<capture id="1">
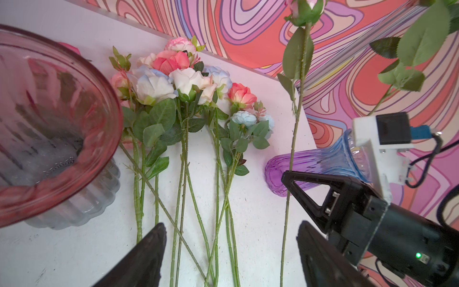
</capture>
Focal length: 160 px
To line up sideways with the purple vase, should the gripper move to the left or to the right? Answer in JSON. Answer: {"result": "right"}
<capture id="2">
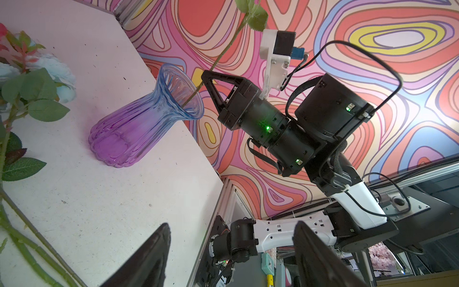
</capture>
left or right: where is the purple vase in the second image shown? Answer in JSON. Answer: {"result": "left"}
